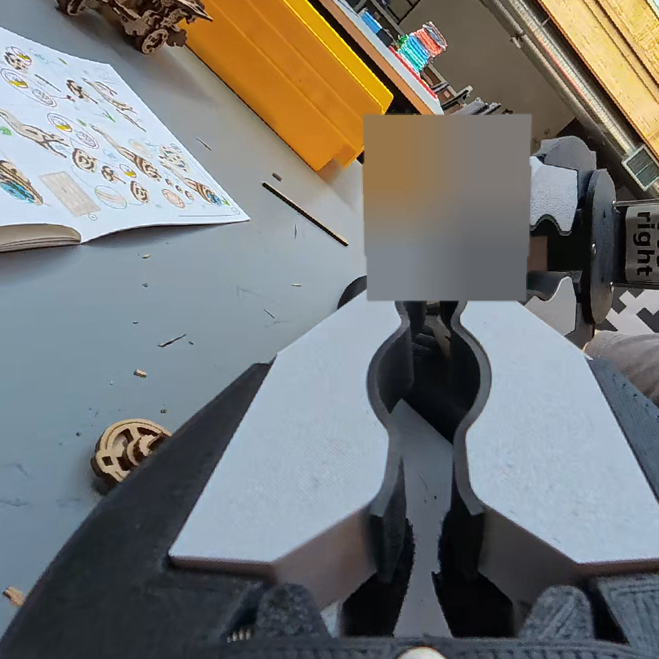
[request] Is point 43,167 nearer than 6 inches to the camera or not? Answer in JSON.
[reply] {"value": false}
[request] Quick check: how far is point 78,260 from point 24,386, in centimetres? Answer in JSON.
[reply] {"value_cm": 7.4}
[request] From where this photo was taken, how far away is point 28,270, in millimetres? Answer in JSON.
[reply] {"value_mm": 233}
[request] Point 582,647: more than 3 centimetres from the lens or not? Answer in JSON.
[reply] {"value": true}
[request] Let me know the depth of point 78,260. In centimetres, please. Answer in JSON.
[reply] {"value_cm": 25.6}
